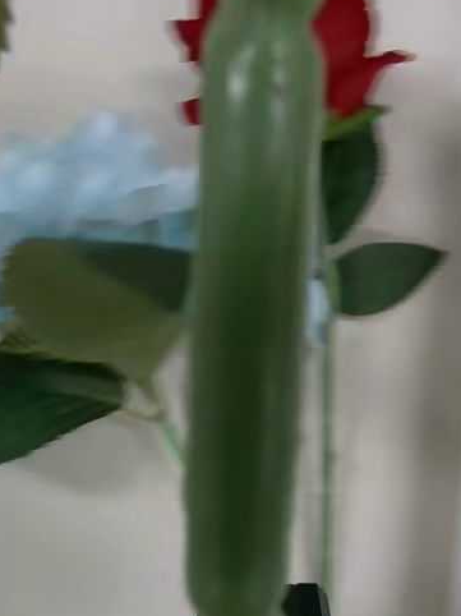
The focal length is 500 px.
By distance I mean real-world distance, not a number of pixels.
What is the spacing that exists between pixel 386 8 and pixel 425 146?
0.211 feet

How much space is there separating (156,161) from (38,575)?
0.713 feet

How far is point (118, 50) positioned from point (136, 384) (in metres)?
0.159

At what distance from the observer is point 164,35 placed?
0.246 m

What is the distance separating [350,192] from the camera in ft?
0.737

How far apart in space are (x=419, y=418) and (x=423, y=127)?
0.441 ft

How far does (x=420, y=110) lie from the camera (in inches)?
9.09

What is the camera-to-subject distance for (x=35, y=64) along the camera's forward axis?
0.254 meters

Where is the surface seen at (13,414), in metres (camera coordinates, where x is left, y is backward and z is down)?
(0.093, -0.215, 0.046)

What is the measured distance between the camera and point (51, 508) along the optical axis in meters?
0.253

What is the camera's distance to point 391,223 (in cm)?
23.2

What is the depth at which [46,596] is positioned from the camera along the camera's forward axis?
0.830ft

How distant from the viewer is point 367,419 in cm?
23.3

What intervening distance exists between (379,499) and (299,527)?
42 millimetres

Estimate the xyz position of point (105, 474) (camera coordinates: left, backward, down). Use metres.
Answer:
(0.063, -0.249, 0.084)

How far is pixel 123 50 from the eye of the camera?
24.9 centimetres

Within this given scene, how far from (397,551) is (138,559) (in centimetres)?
12.9

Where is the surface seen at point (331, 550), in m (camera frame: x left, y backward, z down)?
(-0.049, -0.235, 0.119)
